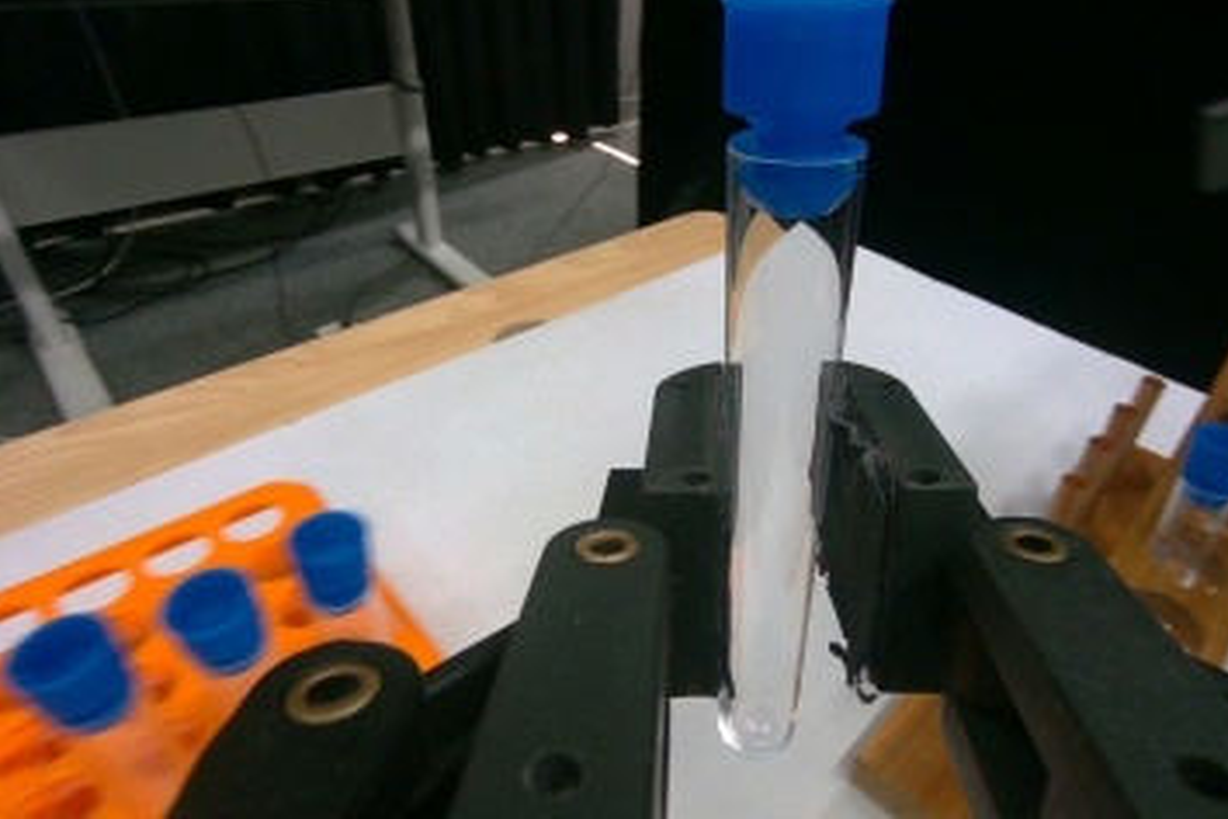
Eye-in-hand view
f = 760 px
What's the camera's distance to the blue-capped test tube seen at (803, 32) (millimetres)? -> 59 mm or so.
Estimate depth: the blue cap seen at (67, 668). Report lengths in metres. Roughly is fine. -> Close to 0.13 m.
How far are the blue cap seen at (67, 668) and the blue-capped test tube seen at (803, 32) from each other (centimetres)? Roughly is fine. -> Around 16 cm.
